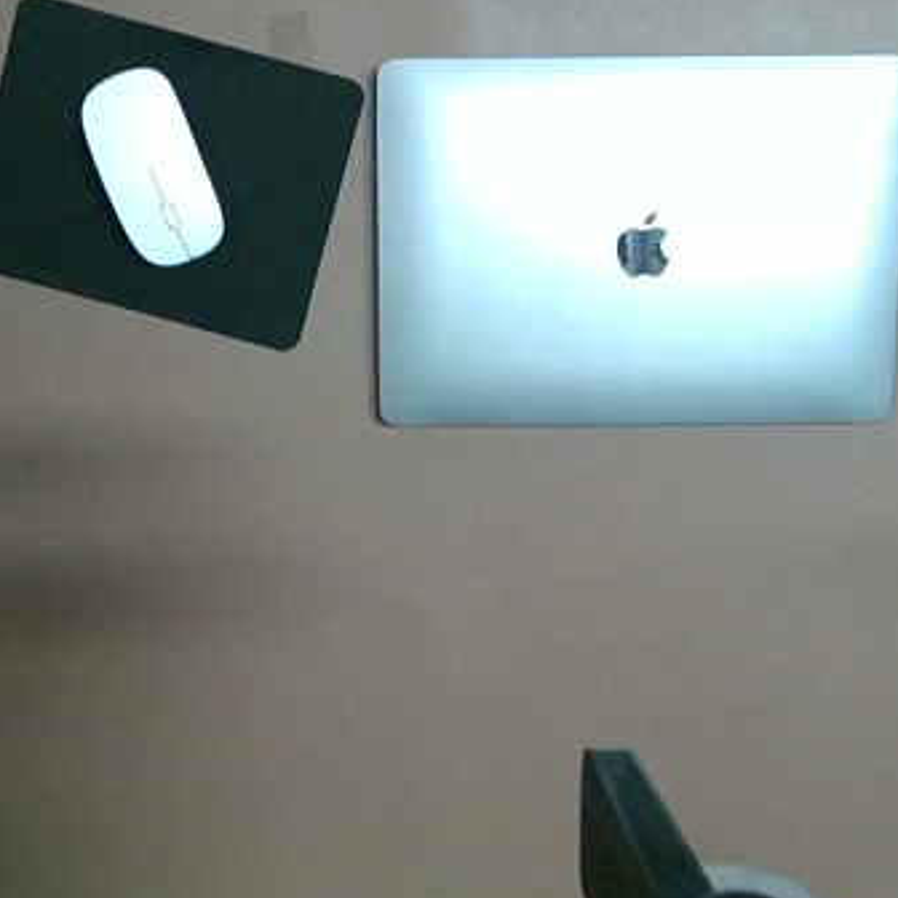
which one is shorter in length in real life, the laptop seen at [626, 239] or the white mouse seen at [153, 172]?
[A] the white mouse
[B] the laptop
[A]
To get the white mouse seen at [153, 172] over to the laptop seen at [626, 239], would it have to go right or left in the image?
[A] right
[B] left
[A]
